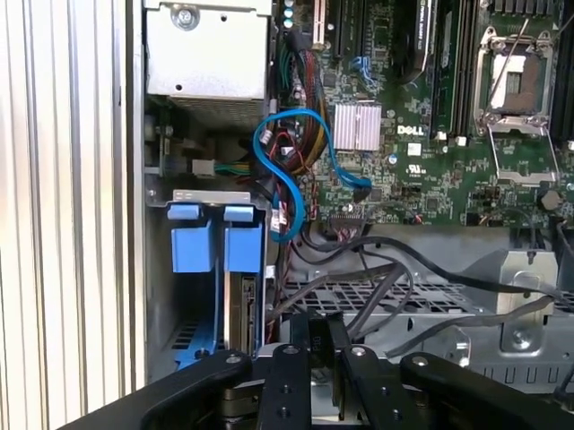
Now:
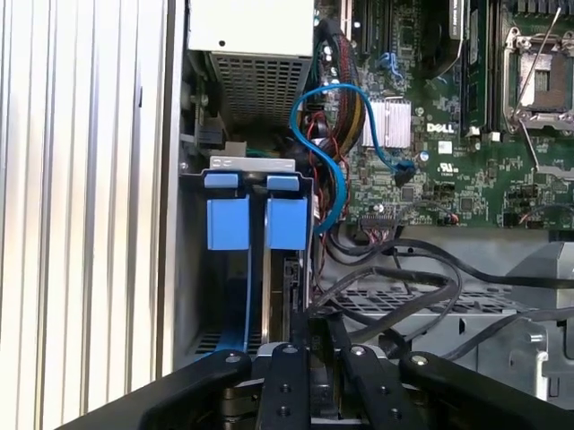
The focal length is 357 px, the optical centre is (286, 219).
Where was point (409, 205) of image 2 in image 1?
[377, 205]
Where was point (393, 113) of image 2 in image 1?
[363, 117]
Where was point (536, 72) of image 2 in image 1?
[508, 74]
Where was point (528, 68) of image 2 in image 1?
[500, 70]
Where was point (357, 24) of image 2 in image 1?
[330, 26]
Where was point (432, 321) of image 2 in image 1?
[384, 320]
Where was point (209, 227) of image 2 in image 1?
[173, 252]
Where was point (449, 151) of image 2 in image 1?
[418, 153]
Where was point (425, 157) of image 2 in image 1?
[394, 160]
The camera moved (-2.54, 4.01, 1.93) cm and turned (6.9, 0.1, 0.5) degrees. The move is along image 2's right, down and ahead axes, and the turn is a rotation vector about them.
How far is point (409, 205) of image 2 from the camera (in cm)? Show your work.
Match in image 1: (377, 205)
Lens distortion: small
Corrected for the turn = (377, 205) rotated by (-6.9, -0.1, -0.5) degrees = (377, 247)
Parallax in y = 247 - 205 = 42 px
Pixels from centre = 247 - 219 = 28 px
Depth = (focal length * move down - pixels from centre * move ahead) / parallax = (357 * 4.01 - 28 * 1.93) / 42 = (1431.57 - 54.04) / 42 = 1377.53 / 42 = 32.8 cm
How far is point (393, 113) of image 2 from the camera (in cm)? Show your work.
Match in image 1: (363, 117)
Lens distortion: small
Corrected for the turn = (363, 117) rotated by (-6.9, -0.1, -0.5) degrees = (360, 162)
Parallax in y = 162 - 113 = 49 px
Pixels from centre = 162 - 219 = -57 px
Depth = (focal length * move down - pixels from centre * move ahead) / parallax = (357 * 4.01 - (-57) * 1.93) / 49 = (1431.57 - (-110.01)) / 49 = 1541.58 / 49 = 31.5 cm
